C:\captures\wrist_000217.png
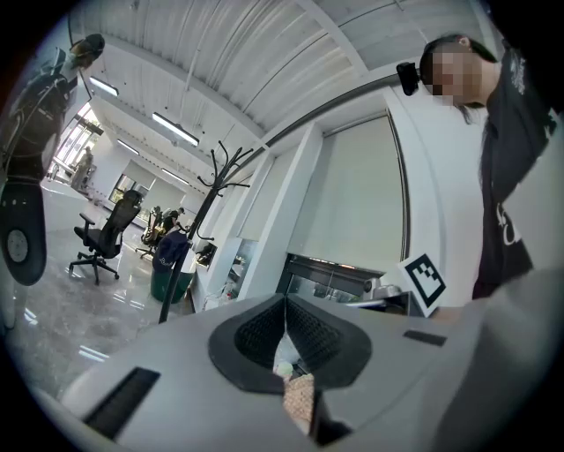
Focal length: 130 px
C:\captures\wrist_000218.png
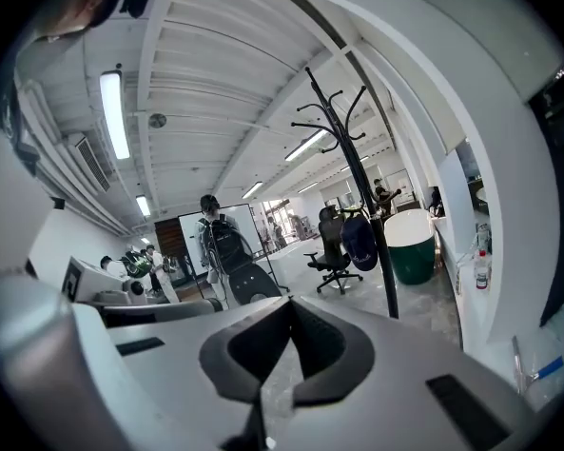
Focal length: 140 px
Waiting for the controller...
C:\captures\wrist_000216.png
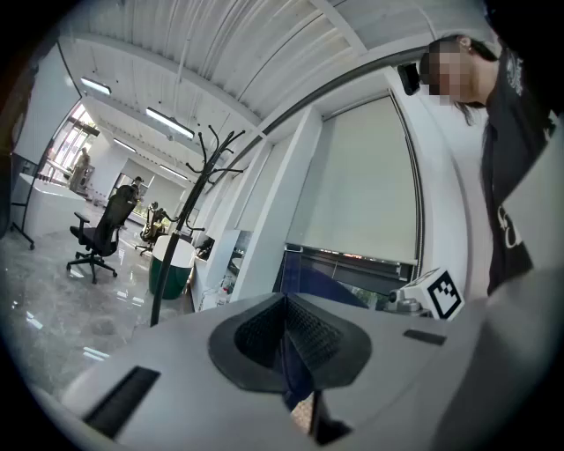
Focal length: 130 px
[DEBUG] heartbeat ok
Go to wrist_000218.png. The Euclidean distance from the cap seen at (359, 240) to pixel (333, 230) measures 1.24 m.
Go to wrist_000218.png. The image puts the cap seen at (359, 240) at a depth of 0.55 m.
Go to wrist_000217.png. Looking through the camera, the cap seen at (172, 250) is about 0.59 m away.
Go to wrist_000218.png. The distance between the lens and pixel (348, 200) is 4.34 m.
